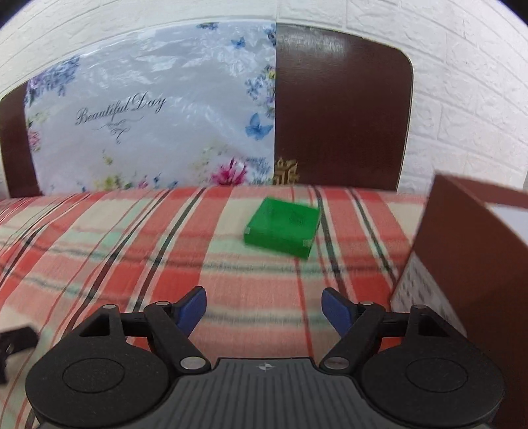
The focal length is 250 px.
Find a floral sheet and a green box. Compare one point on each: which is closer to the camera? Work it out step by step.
Floral sheet: pixel (173, 106), depth ≈ 28.2 cm
Green box: pixel (284, 227), depth ≈ 21.0 cm
Depths: 21.0 < 28.2
Closer: green box
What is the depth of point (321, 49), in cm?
25.1
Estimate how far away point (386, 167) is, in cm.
33.2
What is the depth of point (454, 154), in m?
0.34
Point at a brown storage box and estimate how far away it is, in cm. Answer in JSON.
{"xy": [466, 267], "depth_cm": 8.4}
